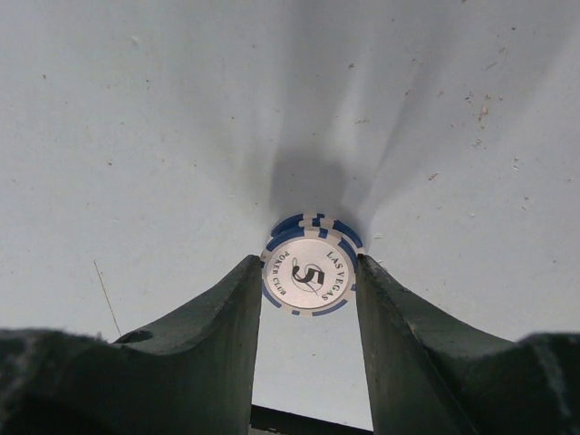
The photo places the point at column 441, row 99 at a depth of 5.3 inches.
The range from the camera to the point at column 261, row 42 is 5.1 inches.
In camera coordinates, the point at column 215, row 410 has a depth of 2.8 inches.
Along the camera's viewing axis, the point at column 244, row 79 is 5.4 inches out.
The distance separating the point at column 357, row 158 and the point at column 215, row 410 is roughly 4.1 inches.
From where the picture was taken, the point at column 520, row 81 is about 5.1 inches away.
